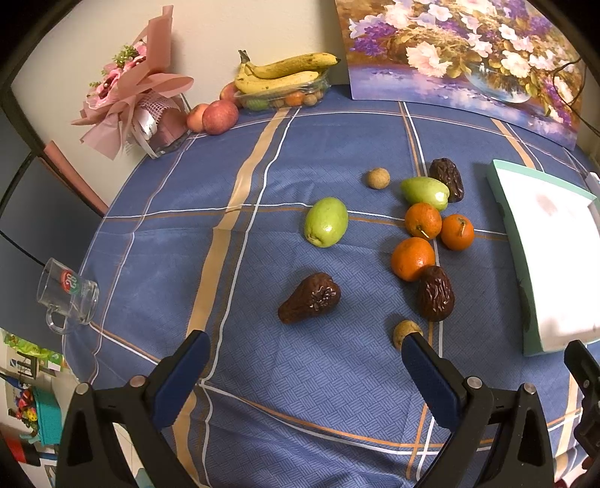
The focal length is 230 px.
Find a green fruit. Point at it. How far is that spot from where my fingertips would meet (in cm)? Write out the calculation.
Where the fingertips would meet: pixel (303, 324), depth ≈ 13.1 cm
Green fruit: pixel (326, 224), depth ≈ 19.9 cm
Ahead = object depth − fingertip depth = 19.9 − 13.1 = 6.8 cm
Right of the fingertips ≈ 2.0 cm
Down from the fingertips ≈ -6.9 cm
Straight-line distance = √(ahead² + right² + down²) = √(6.8² + 2.0² + (-6.9)²) = 9.9 cm
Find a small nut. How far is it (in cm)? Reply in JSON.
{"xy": [405, 327], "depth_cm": 15.9}
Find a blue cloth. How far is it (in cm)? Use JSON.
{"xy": [317, 402], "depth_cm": 16.1}
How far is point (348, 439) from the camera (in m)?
0.140
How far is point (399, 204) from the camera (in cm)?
22.5
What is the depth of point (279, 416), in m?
0.161
